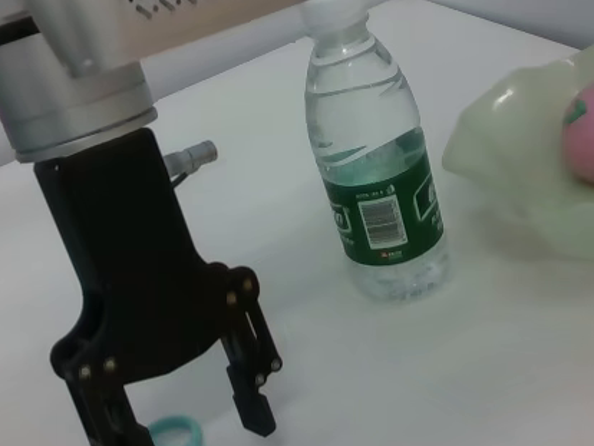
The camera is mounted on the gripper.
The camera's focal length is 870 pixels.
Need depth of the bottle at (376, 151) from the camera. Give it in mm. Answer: Roughly 448 millimetres from the viewpoint.
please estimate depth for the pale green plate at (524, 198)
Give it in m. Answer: I'd say 0.535 metres.
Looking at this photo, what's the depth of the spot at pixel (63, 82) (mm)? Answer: Depth: 311 millimetres.
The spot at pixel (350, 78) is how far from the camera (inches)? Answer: The camera is 17.2 inches from the spot at pixel (350, 78).
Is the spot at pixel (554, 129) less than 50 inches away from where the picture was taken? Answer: yes
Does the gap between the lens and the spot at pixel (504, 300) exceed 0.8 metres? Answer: no
